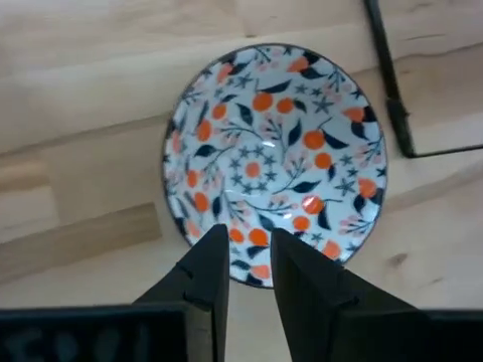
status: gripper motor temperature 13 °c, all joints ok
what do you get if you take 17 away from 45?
45 minus 17 is 28.
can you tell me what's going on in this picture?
a black gripper is held over a round dish with orange fruit and dark leaves on it, sitting on a light wooden surface.
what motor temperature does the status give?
13 °c
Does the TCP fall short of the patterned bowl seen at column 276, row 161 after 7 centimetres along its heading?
yes
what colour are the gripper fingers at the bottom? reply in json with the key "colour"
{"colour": "black"}
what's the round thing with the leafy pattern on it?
it's a patterned dish, like a plate or shallow bowl.
